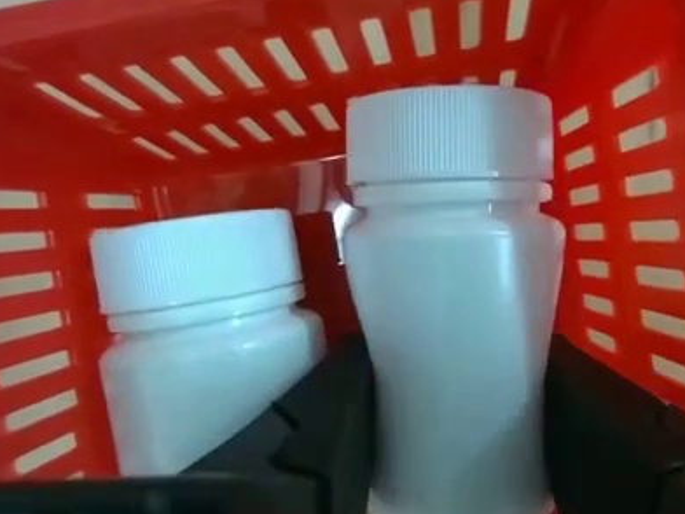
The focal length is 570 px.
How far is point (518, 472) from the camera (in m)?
0.092
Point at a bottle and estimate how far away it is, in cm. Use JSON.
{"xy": [217, 343], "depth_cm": 9.0}
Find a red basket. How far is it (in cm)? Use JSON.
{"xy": [67, 116], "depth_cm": 10.1}
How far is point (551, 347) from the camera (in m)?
0.098
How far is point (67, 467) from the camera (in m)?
0.103
